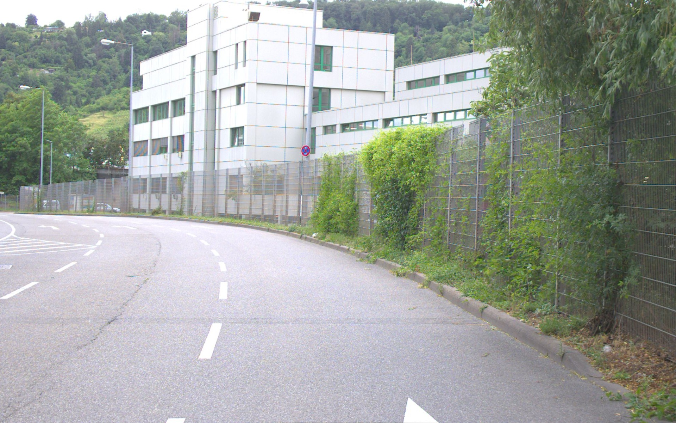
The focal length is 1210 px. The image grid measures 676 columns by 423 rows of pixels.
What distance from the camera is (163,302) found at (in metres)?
16.5

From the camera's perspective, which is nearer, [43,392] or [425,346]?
[43,392]

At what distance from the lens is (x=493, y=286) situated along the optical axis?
16186 millimetres

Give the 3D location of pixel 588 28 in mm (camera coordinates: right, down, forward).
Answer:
(2435, -1707, 11602)

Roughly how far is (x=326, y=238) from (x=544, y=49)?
26.4 meters

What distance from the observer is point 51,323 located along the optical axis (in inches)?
552

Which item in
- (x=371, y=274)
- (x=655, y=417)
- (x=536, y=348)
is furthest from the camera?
(x=371, y=274)

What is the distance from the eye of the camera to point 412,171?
2473 centimetres

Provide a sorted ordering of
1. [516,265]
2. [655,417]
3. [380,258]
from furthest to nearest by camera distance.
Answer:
[380,258] → [516,265] → [655,417]

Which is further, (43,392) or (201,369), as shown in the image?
(201,369)

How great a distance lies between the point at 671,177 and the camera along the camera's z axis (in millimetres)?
10162

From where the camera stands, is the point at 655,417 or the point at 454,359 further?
the point at 454,359

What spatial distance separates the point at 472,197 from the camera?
66.5 ft

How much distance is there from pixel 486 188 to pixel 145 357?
353 inches

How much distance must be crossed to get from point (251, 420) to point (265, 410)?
0.41 metres

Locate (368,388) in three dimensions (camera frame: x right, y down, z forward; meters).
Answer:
(0.26, 1.41, 9.43)

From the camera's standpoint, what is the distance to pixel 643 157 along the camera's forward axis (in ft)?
36.0

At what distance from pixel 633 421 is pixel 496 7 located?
5787mm

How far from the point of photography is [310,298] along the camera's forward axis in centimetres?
1750

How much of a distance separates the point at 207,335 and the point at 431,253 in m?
9.64

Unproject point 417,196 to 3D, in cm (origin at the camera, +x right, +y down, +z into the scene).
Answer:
(172, -22, 2552)

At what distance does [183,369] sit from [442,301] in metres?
7.21

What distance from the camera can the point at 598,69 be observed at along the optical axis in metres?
10.9
